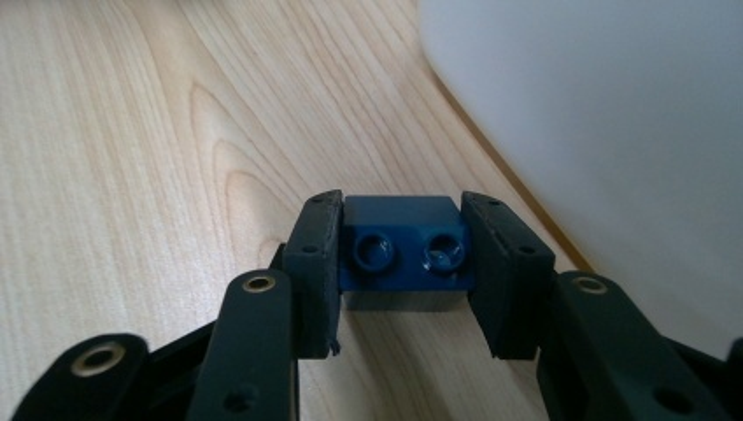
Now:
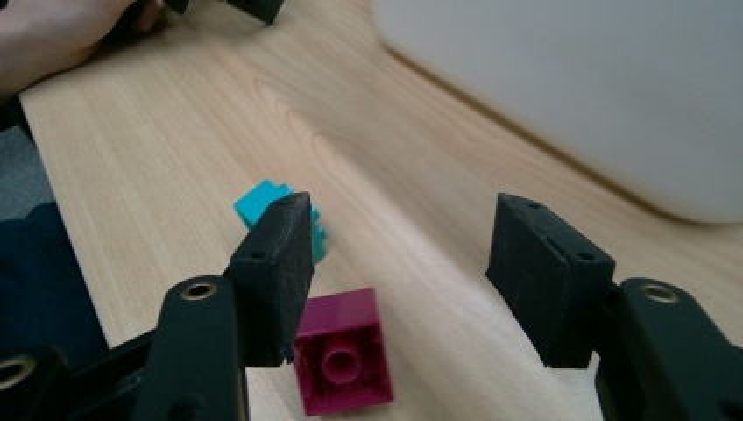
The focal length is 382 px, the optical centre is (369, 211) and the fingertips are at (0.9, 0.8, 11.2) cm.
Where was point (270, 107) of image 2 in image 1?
[204, 156]
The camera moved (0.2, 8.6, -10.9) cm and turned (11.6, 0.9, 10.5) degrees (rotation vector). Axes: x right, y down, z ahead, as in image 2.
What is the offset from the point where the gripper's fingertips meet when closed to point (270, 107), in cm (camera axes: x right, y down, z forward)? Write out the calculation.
Same point in image 1: (204, 156)
Lens distortion: small
Without the rotation = (204, 156) rotated by (-11.6, -0.9, -10.5) degrees = (197, 265)
Shift in y = 265 - 107 = 158 px
Pixels from centre = 265 - 211 = 54 px
Depth = (focal length * move down - pixels from centre * move ahead) / shift = (382 * 8.6 - 54 * (-10.9)) / 158 = (3285.2 - (-588.6)) / 158 = 3873.8 / 158 = 24.5 cm
Right of the camera = (x - centre x) * depth / focal length = (270 - 369) * 24.5 / 382 = -6.3 cm
Down from the camera = (y - centre y) * depth / focal length = (107 - 211) * 24.5 / 382 = -6.7 cm
From the fingertips = (right, down, depth) - fingertips = (-6.3, -6.7, 24.5) - (0.9, 0.8, 11.2) = (-7.2, -7.5, 13.3) cm
Between the fingers? no
